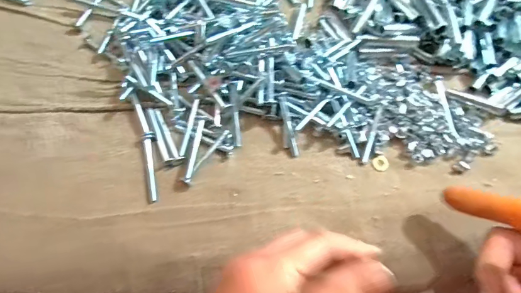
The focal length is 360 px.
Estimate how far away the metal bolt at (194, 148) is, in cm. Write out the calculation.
Opposite edges: (203, 120), (185, 183)
True span ~ 5.5 cm
Span in the image = sqrt((203 - 185)**2 + (183 - 120)**2) = 66 px
Depth = focal length * true span / span in the image = 360 * 5.5 / 66 = 30.0 cm
